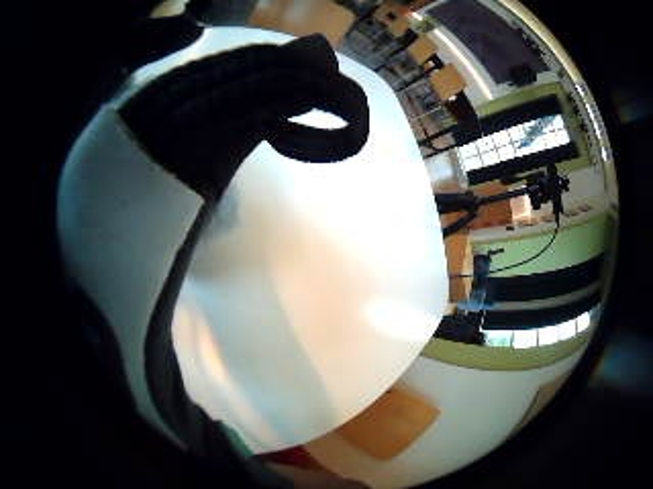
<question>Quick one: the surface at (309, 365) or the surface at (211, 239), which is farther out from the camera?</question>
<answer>The surface at (309, 365).</answer>
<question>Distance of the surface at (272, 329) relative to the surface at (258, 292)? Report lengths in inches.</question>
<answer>Roughly 1.3 inches.</answer>
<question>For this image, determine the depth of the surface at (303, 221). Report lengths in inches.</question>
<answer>Roughly 5.4 inches.</answer>
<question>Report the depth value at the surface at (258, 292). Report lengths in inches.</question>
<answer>Roughly 4.2 inches.</answer>
